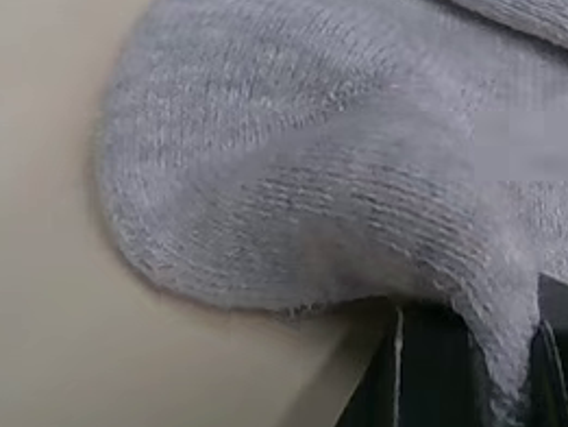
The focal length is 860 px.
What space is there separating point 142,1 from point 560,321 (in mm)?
81

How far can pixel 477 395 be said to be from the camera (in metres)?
0.07

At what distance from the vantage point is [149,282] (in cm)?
10.4

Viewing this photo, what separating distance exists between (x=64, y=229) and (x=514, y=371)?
0.06 meters

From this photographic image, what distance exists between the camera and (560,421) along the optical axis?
0.213ft

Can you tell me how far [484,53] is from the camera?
0.12 metres

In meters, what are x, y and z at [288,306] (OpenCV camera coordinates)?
(0.001, 0.010, 0.097)

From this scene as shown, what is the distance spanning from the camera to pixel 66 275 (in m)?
0.11

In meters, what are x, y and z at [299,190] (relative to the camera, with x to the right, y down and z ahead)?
(0.002, -0.002, 0.089)

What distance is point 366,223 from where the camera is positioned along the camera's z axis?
0.08 m

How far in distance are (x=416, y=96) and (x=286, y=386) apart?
1.51 inches

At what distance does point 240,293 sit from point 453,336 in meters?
0.03

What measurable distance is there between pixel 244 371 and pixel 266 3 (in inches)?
1.87

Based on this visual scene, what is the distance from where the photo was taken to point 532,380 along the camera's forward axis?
0.233 ft

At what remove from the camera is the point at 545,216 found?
0.336 feet

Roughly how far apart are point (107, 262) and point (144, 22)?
0.03 m

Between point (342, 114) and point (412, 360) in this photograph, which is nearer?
point (412, 360)

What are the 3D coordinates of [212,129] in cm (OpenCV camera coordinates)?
(-0.8, -1.0, 10.4)

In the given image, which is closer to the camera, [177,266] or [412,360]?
[412,360]

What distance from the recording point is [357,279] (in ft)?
0.29
